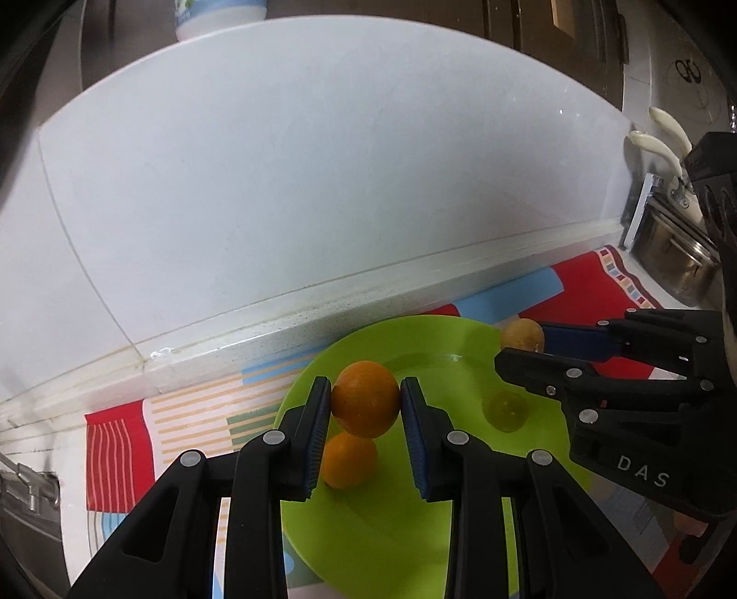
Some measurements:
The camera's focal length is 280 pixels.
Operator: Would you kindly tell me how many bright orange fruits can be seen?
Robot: There are two bright orange fruits.
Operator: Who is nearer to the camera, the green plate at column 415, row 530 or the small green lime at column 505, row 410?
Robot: The green plate.
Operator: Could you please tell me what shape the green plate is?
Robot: The green plate is round.
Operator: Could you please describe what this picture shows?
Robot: Black grippers are handling small fruits over a green plate, which sits on a colourful patterned cloth in front of a white wall.
